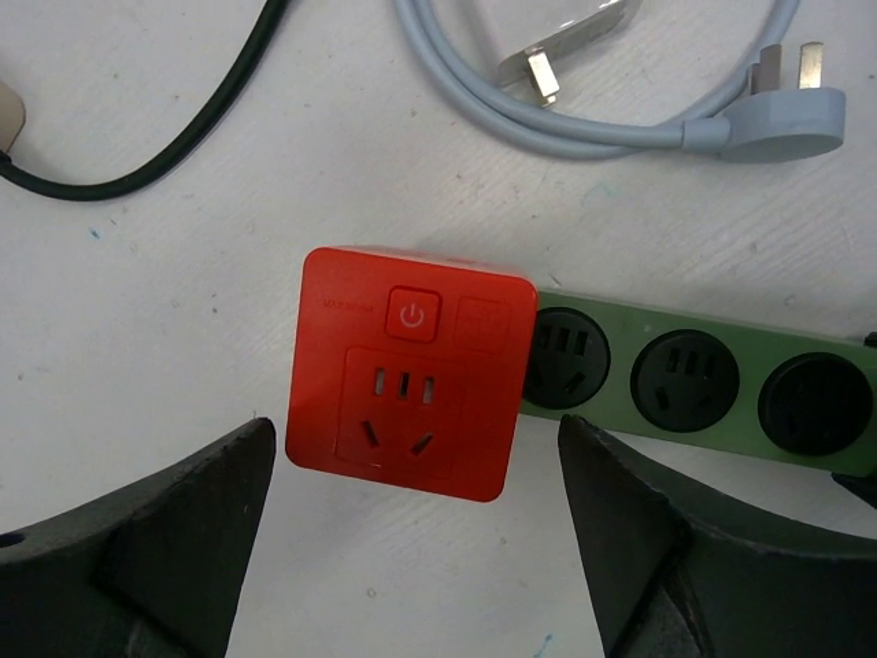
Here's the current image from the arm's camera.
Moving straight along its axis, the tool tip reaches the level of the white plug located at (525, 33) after 11.4 cm.
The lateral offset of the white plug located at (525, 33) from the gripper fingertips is 3.5 cm right.
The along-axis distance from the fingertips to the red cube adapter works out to 0.6 cm.
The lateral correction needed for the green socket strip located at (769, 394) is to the right.
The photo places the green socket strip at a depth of 18.1 cm.
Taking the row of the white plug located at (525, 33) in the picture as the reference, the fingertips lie below it.
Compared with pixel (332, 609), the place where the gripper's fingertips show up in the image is higher.
